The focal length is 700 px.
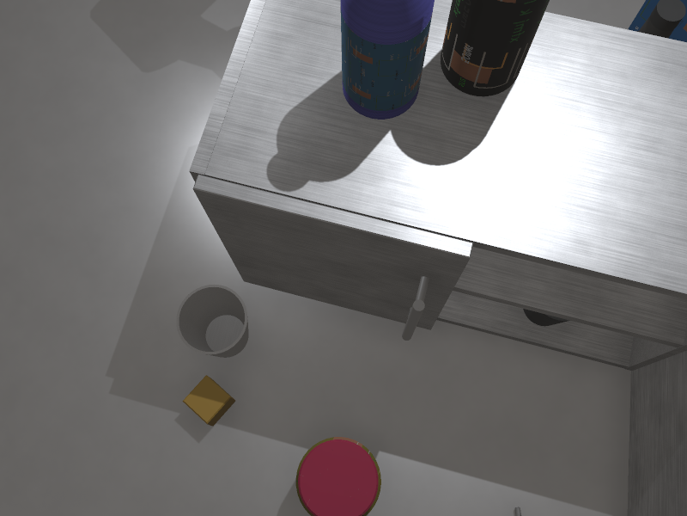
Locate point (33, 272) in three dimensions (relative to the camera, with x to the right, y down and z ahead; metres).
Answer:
(-0.394, 0.018, 0.897)

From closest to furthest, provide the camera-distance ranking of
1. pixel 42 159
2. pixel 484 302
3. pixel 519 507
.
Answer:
pixel 519 507, pixel 484 302, pixel 42 159

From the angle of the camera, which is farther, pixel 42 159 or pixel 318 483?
pixel 42 159

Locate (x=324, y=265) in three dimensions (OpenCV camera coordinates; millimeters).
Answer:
(-20, 7, 718)

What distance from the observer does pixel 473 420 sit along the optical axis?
83.8 centimetres

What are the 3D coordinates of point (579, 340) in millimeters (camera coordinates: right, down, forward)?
(285, 99, 851)

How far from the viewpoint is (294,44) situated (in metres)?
0.641

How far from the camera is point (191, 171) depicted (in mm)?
605

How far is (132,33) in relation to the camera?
100.0cm

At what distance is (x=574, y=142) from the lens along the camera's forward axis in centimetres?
61.0

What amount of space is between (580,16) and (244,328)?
25.67 inches

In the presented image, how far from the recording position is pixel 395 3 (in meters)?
0.480

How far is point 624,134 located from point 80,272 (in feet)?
2.157

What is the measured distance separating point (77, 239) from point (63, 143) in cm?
14.1

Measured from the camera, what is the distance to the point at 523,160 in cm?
60.5

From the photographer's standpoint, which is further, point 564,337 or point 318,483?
point 564,337

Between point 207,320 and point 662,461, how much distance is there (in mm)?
531

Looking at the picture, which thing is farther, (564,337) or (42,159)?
(42,159)

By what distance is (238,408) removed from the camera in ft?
2.770

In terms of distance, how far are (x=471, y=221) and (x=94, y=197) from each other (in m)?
0.553

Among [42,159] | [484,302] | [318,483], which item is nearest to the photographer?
[318,483]

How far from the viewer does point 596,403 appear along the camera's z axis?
0.842m

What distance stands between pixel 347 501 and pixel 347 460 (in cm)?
4.0
